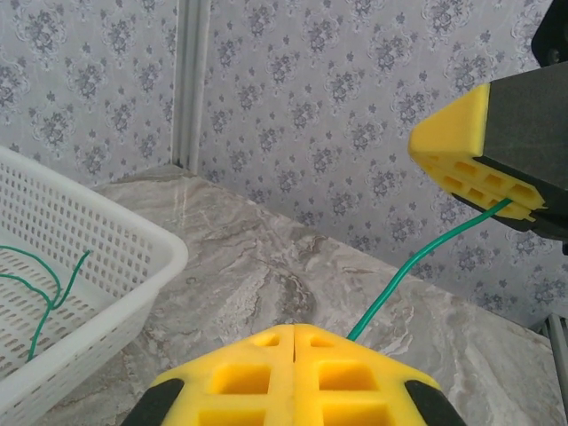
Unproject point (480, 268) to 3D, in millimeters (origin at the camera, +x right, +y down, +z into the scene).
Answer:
(311, 89, 558)

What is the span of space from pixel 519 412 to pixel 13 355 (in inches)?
19.56

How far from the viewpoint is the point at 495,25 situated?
44.5cm

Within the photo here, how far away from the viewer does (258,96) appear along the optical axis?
64.0 cm

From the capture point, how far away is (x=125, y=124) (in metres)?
0.611

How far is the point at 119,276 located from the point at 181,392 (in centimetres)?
33.6

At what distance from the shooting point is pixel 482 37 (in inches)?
17.95

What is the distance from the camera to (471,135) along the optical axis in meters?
0.143

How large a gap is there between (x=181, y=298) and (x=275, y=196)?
339mm

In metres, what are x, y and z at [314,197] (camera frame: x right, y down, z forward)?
(0.050, -0.030, 0.659)

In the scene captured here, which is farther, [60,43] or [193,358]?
[60,43]

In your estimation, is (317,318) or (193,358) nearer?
(193,358)

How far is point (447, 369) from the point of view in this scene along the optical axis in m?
0.394

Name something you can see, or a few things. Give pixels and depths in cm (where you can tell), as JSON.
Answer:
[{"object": "white basket", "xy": [134, 267], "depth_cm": 34.6}, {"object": "green wire", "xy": [417, 257]}]

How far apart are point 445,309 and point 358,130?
305mm

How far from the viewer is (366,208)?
2.026 feet

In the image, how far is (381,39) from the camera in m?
0.512
